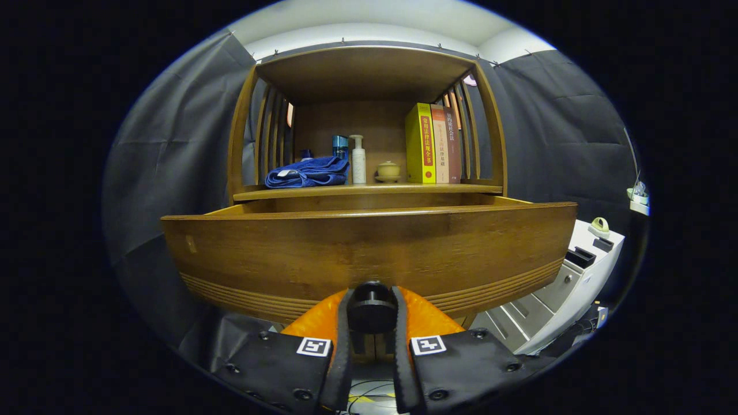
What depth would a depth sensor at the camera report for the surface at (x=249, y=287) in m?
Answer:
0.145
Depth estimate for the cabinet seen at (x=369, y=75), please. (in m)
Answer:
0.413
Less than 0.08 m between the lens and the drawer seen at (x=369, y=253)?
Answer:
no
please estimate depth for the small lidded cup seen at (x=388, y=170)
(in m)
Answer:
0.581
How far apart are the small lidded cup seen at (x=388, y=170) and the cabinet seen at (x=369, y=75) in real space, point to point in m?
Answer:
0.366
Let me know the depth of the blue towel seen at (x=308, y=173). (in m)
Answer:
0.392
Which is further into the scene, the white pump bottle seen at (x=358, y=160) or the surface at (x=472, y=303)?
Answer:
white pump bottle seen at (x=358, y=160)
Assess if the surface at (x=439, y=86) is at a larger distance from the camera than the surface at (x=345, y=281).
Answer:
yes
